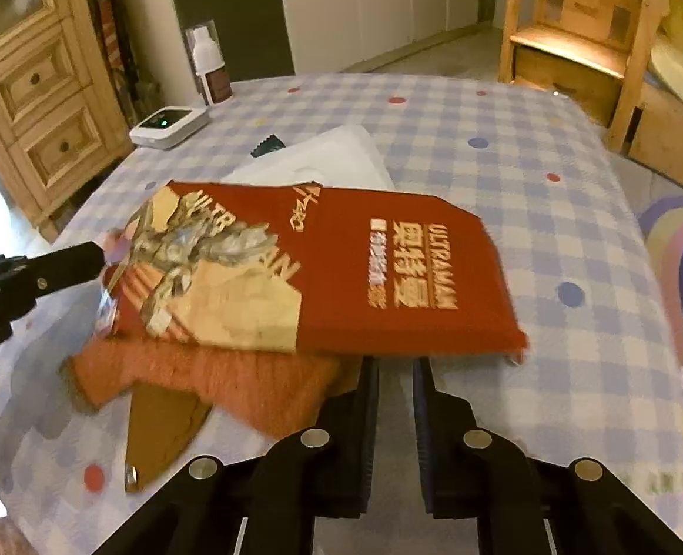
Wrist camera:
estimated 3D distance, the point at [448, 36] to the point at [181, 251]:
216.2 cm
estimated 3D distance, the point at [382, 216] to the point at [669, 351]:
15.8 cm
estimated 3D distance, the point at [435, 338] to the point at [594, 297]:
9.1 cm
farther of the point at [435, 338] and the point at [594, 297]:
The point at [594, 297]
the point at [575, 86] depth:
95.1 cm
lens-to-point at [669, 351] distance:
12.0 cm
